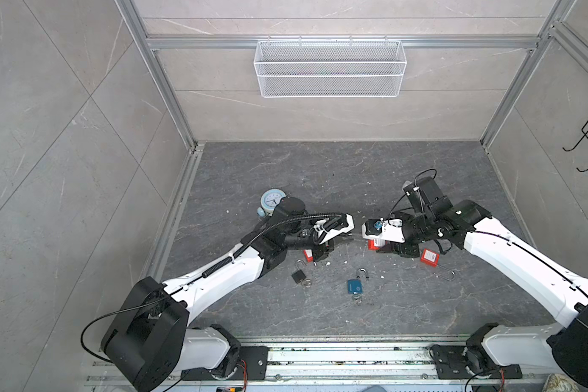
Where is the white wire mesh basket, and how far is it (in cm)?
(365, 68), 91.8 cm
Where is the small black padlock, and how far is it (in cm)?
(299, 275), 89.3 cm
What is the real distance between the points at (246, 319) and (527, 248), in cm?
68.3
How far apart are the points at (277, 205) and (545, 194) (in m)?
0.863
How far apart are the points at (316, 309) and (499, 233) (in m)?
0.523
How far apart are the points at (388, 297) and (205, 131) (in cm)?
90.5
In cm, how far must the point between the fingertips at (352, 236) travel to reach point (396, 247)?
11.8
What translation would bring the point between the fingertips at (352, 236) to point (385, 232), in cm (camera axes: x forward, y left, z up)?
-11.0, -6.0, 3.2
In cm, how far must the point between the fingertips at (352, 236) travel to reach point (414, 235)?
16.5
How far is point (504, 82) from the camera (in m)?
1.069
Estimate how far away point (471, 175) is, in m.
1.141
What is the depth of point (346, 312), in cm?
82.9
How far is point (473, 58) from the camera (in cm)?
100.6
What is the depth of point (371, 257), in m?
0.931
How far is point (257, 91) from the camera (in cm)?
93.9
